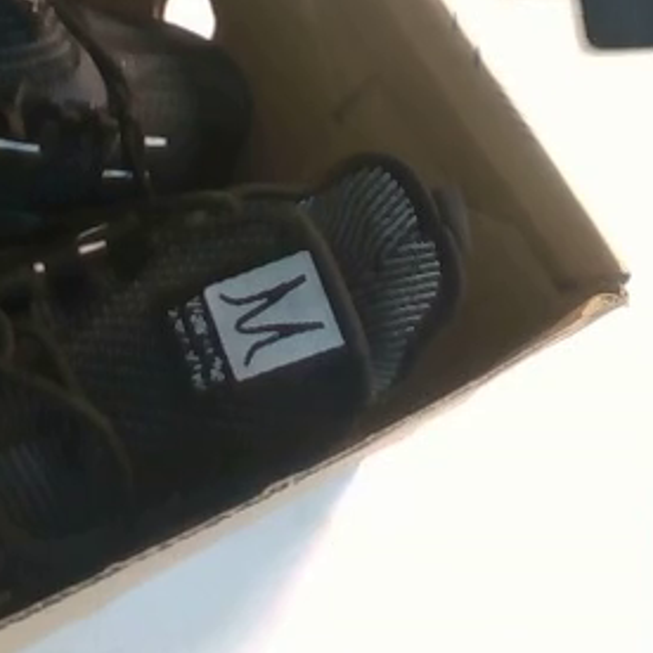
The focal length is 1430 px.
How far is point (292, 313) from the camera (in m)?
0.34
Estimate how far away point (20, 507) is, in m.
0.32
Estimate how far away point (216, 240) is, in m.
0.35
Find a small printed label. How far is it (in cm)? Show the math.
Pixel: (270, 313)
Edge pixels: (218, 338), (324, 298)
Size in pixels = √((324 - 218)² + (338 - 298)²) = 113 px
True size ≈ 2.7 cm
Distance = focal length · true size / size in pixels = 1430 · 2.7 / 113 = 34.2 cm
